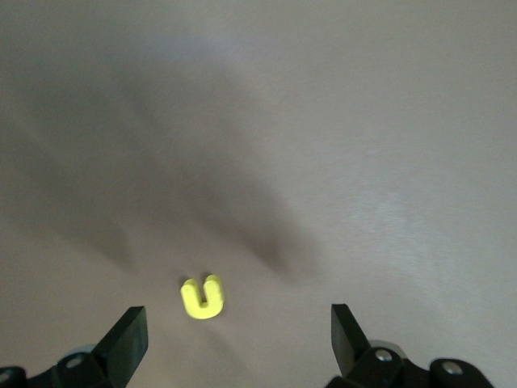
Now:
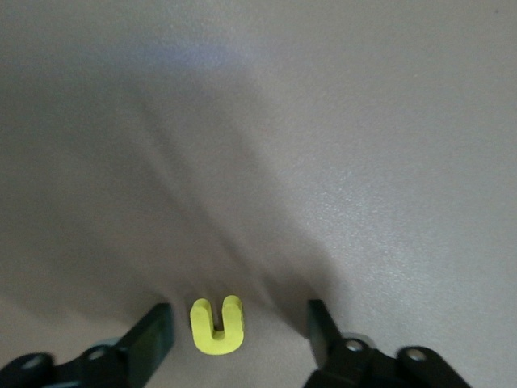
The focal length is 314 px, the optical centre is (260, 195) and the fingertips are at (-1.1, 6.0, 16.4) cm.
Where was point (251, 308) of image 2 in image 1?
[232, 279]
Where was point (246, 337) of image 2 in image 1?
[226, 304]
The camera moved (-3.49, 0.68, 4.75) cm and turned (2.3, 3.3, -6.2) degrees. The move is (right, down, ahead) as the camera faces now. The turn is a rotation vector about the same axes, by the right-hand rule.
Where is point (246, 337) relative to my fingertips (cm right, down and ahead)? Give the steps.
Match in image 1: (226, 304)
Lens distortion: small
Without the rotation = (226, 304) rotated by (-2.3, -3.3, 6.2) degrees = (194, 314)
Disparity in x = 194 - 246 = -52 px
Pixels from centre = 194 - 260 = -66 px
Depth = (focal length · move right - pixels from centre · move ahead) / disparity = (314 · (-3.49) - (-66) · 4.75) / (-52) = (-1095.86 - (-313.5)) / (-52) = -782.36 / (-52) = 15.0 cm
Right of the camera = (x - centre x) · depth / focal length = (246 - 260) · 15.0 / 314 = -0.7 cm
Down from the camera = (y - centre y) · depth / focal length = (337 - 195) · 15.0 / 314 = 6.8 cm
From the fingertips = (right, down, depth) - fingertips = (-0.7, 6.8, 15.0) - (-1.1, 6.0, 16.4) = (0.4, 0.8, -1.4) cm
Would the fingertips close on that exact spot? yes
